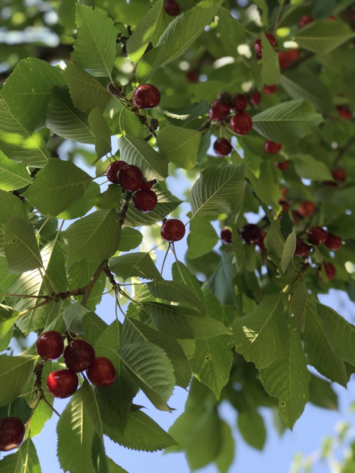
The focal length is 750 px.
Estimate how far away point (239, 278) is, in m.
0.72
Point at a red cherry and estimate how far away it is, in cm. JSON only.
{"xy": [78, 355], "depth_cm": 46.3}
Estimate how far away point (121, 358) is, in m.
0.47
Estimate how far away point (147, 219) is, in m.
0.58
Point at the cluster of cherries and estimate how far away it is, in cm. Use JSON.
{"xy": [74, 364], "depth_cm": 46.3}
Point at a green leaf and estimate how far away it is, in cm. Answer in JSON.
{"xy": [289, 379], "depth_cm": 55.9}
